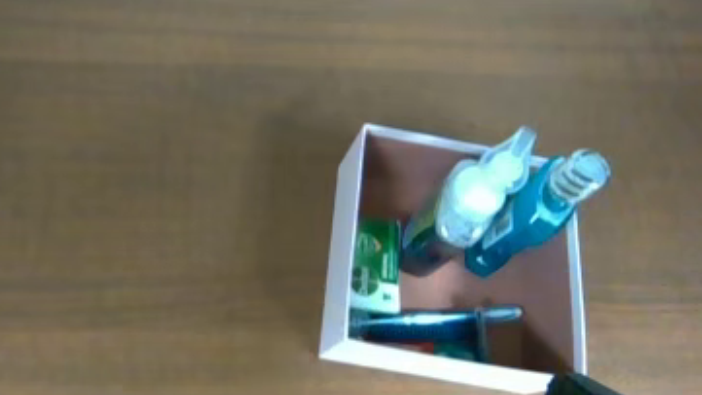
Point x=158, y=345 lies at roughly 53.0 cm from the camera.
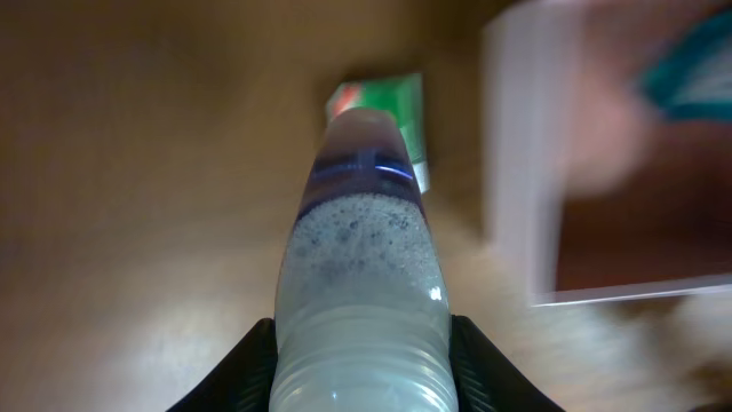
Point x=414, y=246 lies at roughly 9.3 cm from the camera.
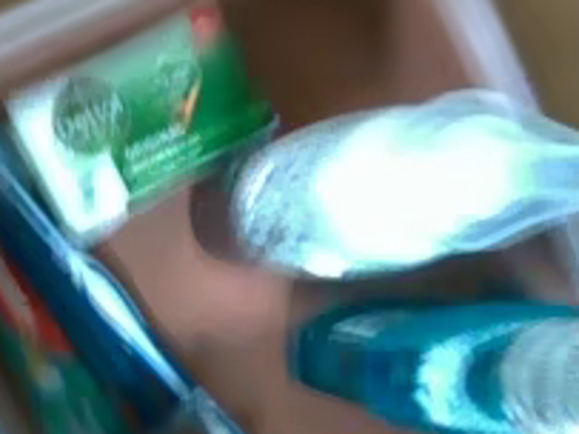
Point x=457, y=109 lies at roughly 22.3 cm from the camera.
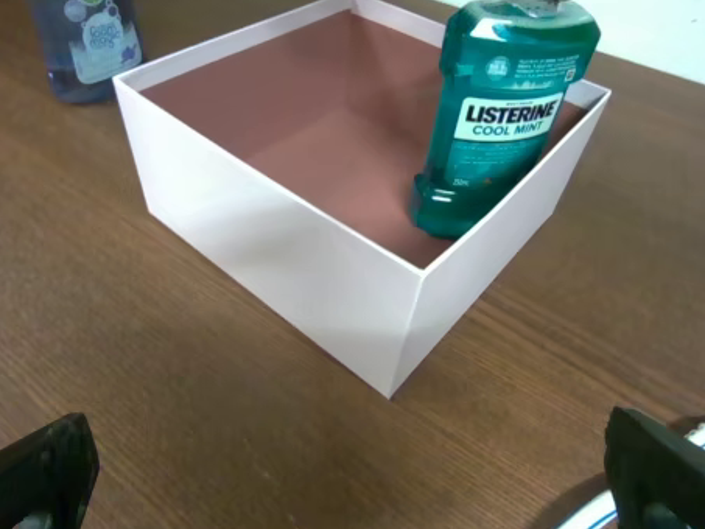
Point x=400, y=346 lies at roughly 21.3 cm from the camera.
